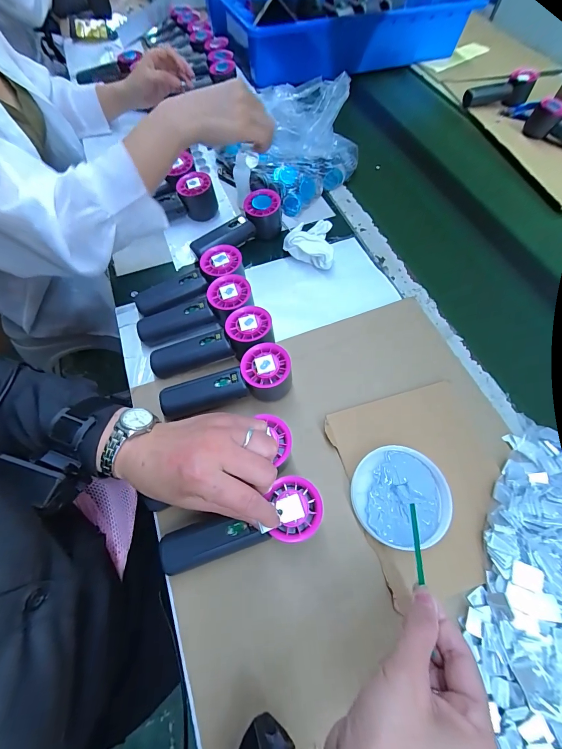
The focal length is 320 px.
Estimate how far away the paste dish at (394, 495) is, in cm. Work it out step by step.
Edge pixels: (401, 446), (401, 551)
Physical size ≈ 11.3 cm
Apparent size = 551 − 446 = 105 px
Depth = focal length × physical size / apparent size = 320 × 11.3 / 105 = 34.4 cm
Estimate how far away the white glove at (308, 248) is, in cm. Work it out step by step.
Edge pixels: (283, 247), (333, 247)
Physical size ≈ 8.0 cm
Apparent size = 333 − 283 = 50 px
Depth = focal length × physical size / apparent size = 320 × 8.0 / 50 = 51.2 cm
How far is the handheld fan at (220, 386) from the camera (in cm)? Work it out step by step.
Edge pixels: (159, 394), (291, 368)
Physical size ≈ 16.1 cm
Apparent size = √((291 − 159)² + (394 − 368)²) = 135 px
Depth = focal length × physical size / apparent size = 320 × 16.1 / 135 = 38.2 cm
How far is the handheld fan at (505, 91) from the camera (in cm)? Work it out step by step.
Edge pixels: (462, 104), (540, 74)
Physical size ≈ 19.5 cm
Apparent size = √((540 − 462)² + (104 − 74)²) = 84 px
Depth = focal length × physical size / apparent size = 320 × 19.5 / 84 = 74.3 cm
